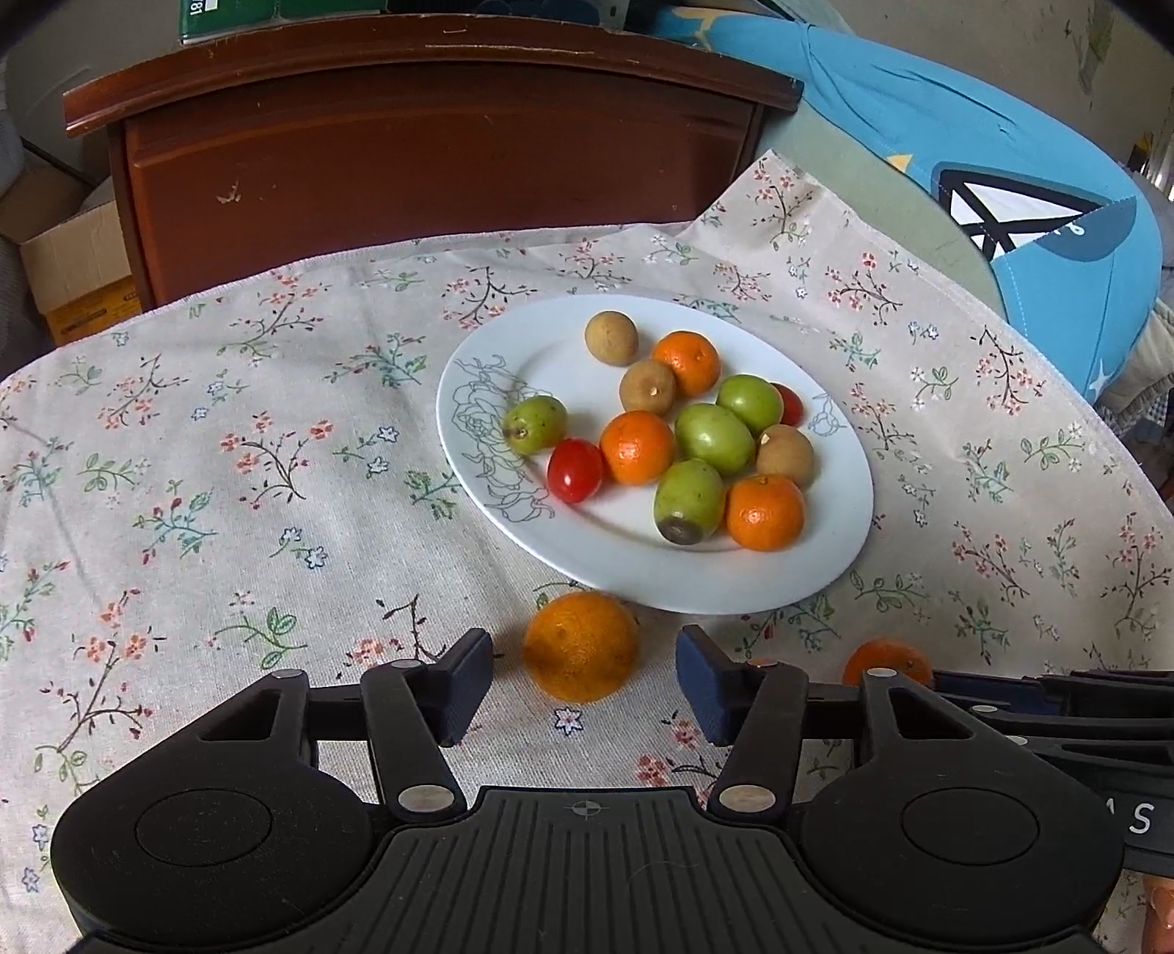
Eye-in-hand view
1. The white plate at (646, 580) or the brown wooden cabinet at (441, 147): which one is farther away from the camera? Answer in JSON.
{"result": "brown wooden cabinet"}
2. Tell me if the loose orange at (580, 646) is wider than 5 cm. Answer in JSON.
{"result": false}
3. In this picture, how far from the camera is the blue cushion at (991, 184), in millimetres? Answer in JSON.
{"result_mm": 222}
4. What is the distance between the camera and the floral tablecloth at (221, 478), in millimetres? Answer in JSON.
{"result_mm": 193}
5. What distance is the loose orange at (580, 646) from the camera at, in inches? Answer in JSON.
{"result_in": 5.9}
